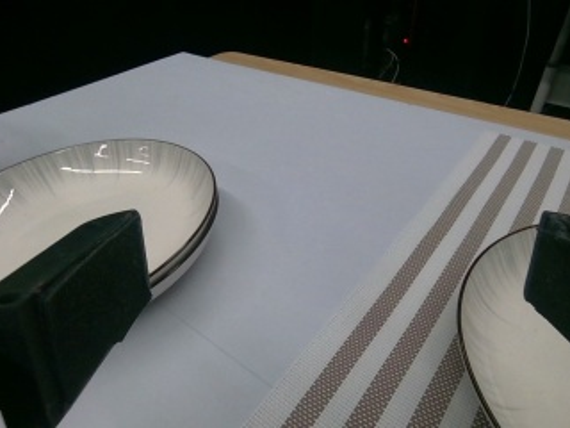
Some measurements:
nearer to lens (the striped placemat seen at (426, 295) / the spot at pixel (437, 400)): The spot at pixel (437, 400)
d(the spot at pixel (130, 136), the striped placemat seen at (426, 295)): 331 millimeters
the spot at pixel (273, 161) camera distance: 352 millimeters
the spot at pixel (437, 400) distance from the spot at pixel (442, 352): 26 millimeters
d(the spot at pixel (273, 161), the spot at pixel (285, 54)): 1124 millimeters
